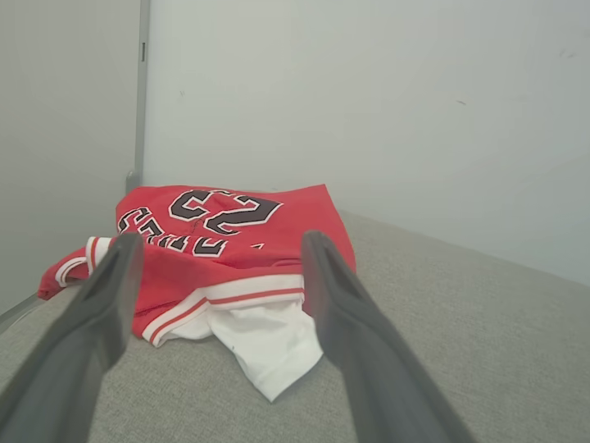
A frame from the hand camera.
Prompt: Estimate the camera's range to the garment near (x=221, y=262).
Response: 0.305 meters, roughly.

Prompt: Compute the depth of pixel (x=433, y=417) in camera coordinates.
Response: I'd estimate 0.062 meters.

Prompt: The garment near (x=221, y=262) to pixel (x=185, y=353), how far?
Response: I'd say 0.072 meters.

